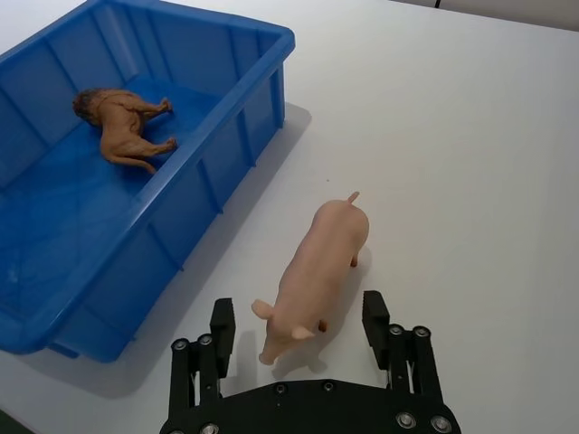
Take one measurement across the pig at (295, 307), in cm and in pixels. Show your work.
Actual size ≈ 8.9 cm
Edges: (260, 359), (362, 211)
Size in the image = √((362 - 260)² + (359 - 211)²) = 180 px
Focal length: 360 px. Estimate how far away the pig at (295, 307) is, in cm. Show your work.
Distance = focal length · actual size / size in the image = 360 · 8.9 / 180 = 17.8 cm
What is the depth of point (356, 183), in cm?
25.8
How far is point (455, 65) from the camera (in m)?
0.337
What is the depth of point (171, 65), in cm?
31.2
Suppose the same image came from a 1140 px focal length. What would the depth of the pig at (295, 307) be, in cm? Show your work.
Distance = focal length · actual size / size in the image = 1140 · 8.9 / 180 = 56.4 cm
